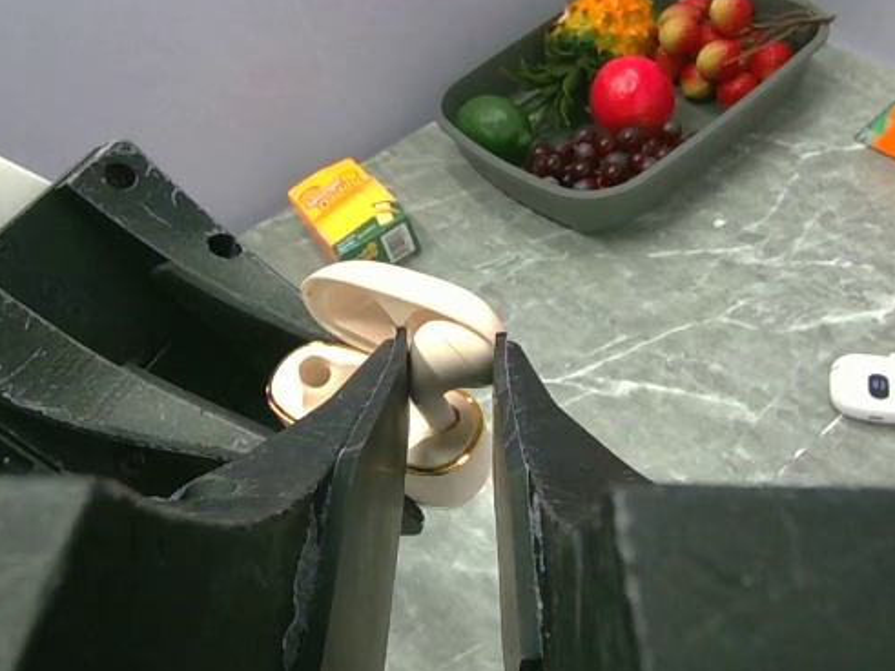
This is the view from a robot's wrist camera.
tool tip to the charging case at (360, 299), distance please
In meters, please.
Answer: ~0.029 m
